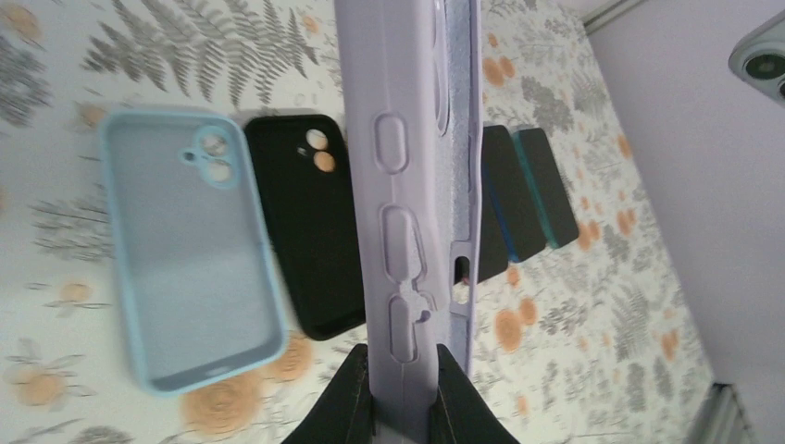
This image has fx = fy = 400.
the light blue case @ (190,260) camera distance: 8.8 inches
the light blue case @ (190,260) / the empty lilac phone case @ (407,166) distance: 8.3 inches
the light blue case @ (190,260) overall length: 6.2 inches
